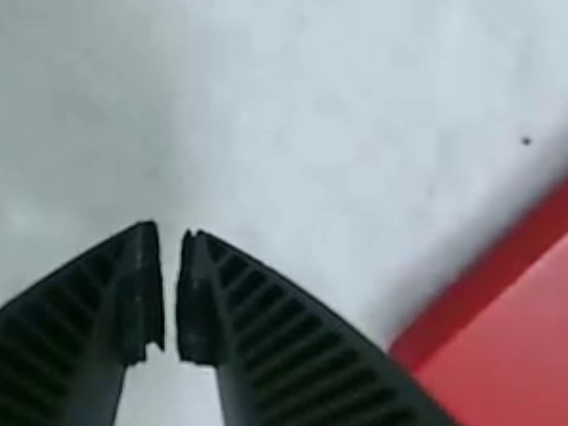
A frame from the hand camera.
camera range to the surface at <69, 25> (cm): 11
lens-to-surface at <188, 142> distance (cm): 12
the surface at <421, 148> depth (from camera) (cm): 12
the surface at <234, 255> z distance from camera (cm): 11
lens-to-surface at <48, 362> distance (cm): 10
